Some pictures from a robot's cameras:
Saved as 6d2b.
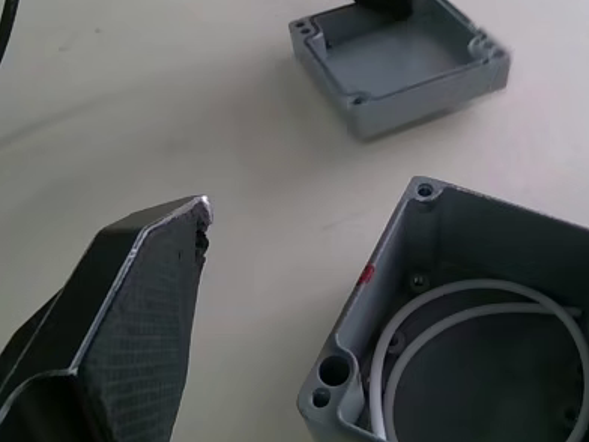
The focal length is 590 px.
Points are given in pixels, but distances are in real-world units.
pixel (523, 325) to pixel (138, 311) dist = 0.15 metres
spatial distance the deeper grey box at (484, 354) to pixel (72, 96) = 0.22 metres
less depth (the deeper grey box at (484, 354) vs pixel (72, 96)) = The deeper grey box at (484, 354)
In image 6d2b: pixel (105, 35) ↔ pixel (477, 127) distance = 0.20 metres
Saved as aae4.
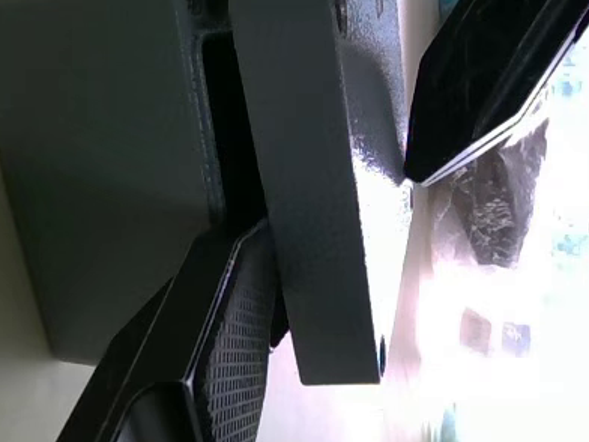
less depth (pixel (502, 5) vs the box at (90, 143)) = The box at (90, 143)
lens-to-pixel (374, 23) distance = 0.11 metres
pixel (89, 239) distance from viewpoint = 0.10 metres
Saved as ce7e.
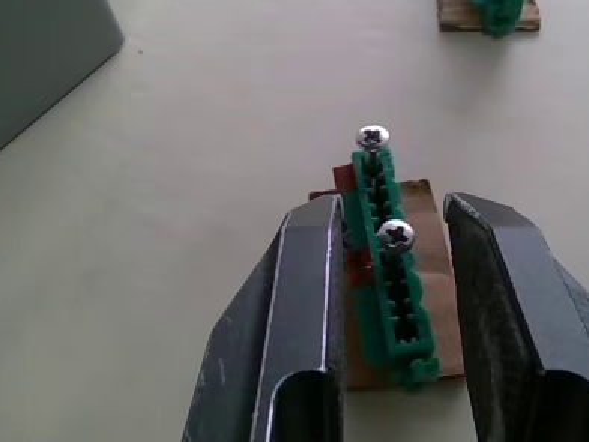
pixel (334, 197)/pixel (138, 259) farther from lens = Pixel (138, 259)
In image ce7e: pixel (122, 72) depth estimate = 0.16 metres
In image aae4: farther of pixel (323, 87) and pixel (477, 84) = Pixel (477, 84)
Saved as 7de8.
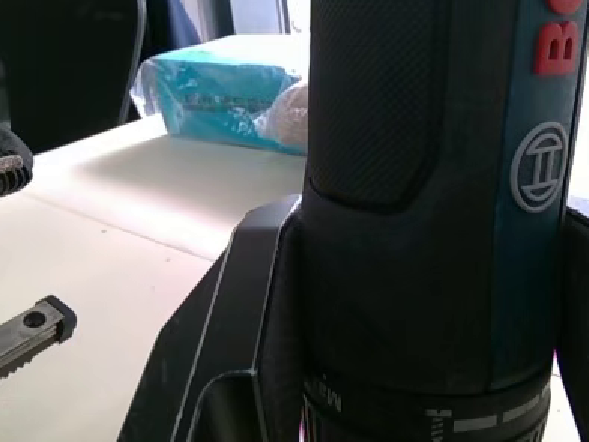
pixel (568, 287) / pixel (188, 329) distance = 0.05 metres
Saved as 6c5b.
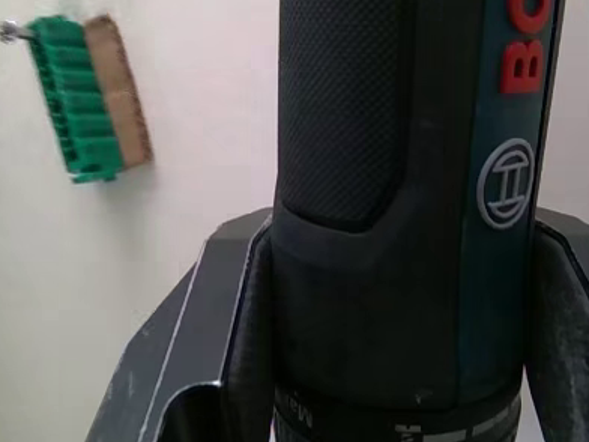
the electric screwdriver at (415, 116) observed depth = 0.06 metres
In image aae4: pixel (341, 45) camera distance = 0.08 metres
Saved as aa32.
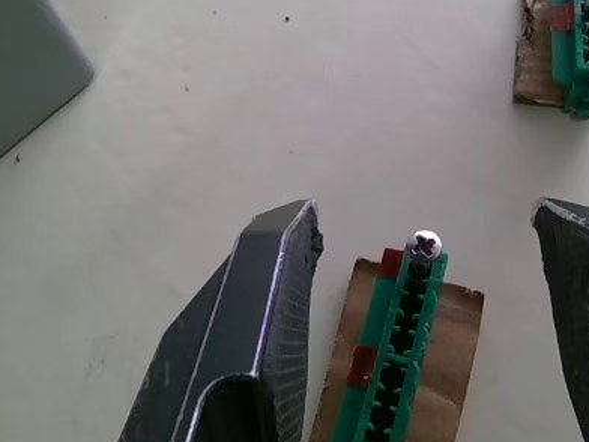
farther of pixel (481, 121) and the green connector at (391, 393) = Pixel (481, 121)
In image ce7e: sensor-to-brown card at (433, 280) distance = 0.12 metres
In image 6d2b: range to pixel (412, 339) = 0.19 metres
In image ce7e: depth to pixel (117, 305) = 0.13 metres
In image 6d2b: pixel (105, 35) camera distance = 0.31 metres
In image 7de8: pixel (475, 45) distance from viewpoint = 0.06 metres
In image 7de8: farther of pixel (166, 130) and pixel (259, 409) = Pixel (166, 130)
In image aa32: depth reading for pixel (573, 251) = 0.08 metres
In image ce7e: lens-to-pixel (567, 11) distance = 0.15 metres
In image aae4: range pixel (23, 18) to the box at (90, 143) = 0.02 metres
